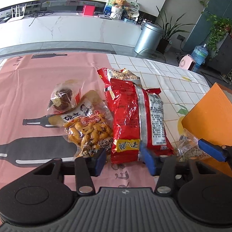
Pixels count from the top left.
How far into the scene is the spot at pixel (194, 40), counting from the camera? 183.1 centimeters.
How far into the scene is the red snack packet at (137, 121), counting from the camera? 16.5 centimeters.
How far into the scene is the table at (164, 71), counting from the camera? 39.3 centimeters.
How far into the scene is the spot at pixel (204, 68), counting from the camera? 210.2 centimeters.
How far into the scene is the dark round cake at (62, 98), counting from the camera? 18.2 centimeters.
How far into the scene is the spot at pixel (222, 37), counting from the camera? 151.3 centimeters.
